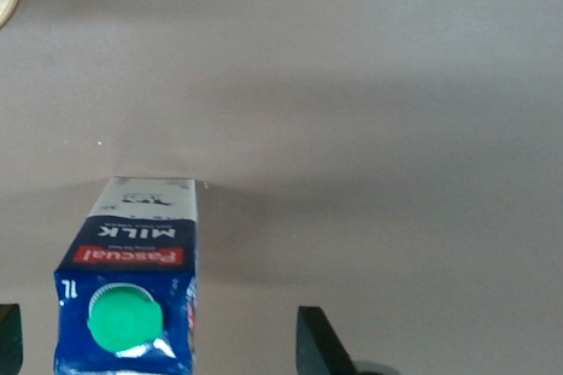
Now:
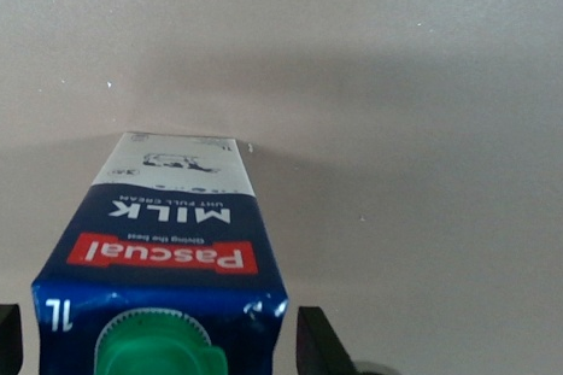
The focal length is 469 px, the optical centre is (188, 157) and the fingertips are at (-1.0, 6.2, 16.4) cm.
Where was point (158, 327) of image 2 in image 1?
[124, 294]
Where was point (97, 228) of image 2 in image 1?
[90, 242]
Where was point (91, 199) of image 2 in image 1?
[87, 225]
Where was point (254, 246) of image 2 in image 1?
[184, 249]
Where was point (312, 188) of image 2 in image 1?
[254, 213]
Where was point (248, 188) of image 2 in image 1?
[192, 215]
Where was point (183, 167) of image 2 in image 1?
[150, 202]
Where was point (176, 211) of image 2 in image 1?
[140, 231]
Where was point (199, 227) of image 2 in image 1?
[154, 240]
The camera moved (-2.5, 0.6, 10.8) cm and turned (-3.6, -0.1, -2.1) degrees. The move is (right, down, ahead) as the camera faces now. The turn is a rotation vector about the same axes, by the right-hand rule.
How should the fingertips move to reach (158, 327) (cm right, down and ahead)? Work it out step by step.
Same point in image 1: (124, 294)
Lens distortion: small
Without the rotation = (124, 294) rotated by (3.6, 0.1, 2.1) degrees = (121, 260)
Parallax in y = 260 - 327 = -67 px
Pixels from centre = 260 - 157 = 103 px
Depth = (focal length * move down - pixels from centre * move ahead) / parallax = (469 * 0.6 - 103 * 10.8) / (-67) = (281.4 - 1112.4) / (-67) = -831 / (-67) = 12.4 cm
Right of the camera = (x - centre x) * depth / focal length = (158 - 188) * 12.4 / 469 = -0.8 cm
Down from the camera = (y - centre y) * depth / focal length = (327 - 157) * 12.4 / 469 = 4.5 cm
Offset = (right, down, depth) - fingertips = (-0.8, 4.5, 12.4) - (-1.0, 6.2, 16.4) = (0.2, -1.7, -4.0) cm
Between the fingers? no
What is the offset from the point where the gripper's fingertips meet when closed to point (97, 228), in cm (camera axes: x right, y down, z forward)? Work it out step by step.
Same point in image 1: (90, 242)
Lens distortion: small, but the parallax is too slight for a reliable depth
Depth ≈ 16.3 cm
Right of the camera = (x - centre x) * depth / focal length = (97 - 188) * 16.3 / 469 = -3.2 cm
Down from the camera = (y - centre y) * depth / focal length = (228 - 157) * 16.3 / 469 = 2.5 cm
Offset = (right, down, depth) - fingertips = (-3.2, 2.5, 16.3) - (-1.0, 6.2, 16.4) = (-2.2, -3.7, -0.1) cm
Between the fingers? no
